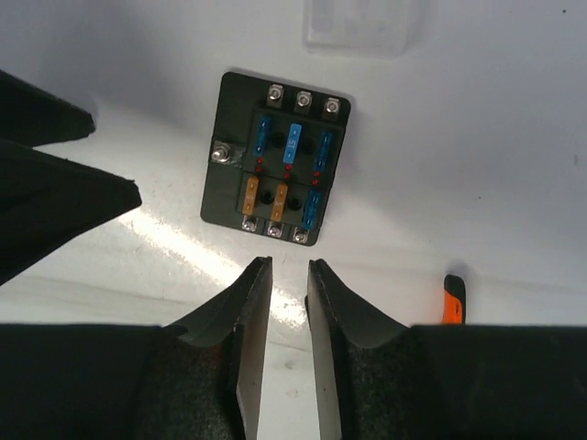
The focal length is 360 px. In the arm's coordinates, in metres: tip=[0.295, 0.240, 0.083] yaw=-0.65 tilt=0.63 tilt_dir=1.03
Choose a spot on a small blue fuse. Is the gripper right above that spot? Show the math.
Small blue fuse: pixel (313, 203)
Where the gripper would land: (295, 227)
Error right in the picture ≈ 0.011 m
Error up in the picture ≈ 0.014 m
Picture right, in the arm's axes = (cos(yaw), sin(yaw)) = (cos(-0.65), sin(-0.65)) = (0.796, -0.605)
Picture up, in the arm's axes = (-sin(yaw), cos(yaw)) = (0.605, 0.796)
Move = error right · picture right + error up · picture up = 0.011 · (0.796, -0.605) + 0.014 · (0.605, 0.796) = (0.017, 0.004) m
Target = tip + move = (0.295, 0.240) + (0.017, 0.004) = (0.312, 0.244) m
Distance to move = √(0.017² + 0.004²) = 0.017 m
Lined up (within 0.02 m)? 0.017 < 0.02, so yes
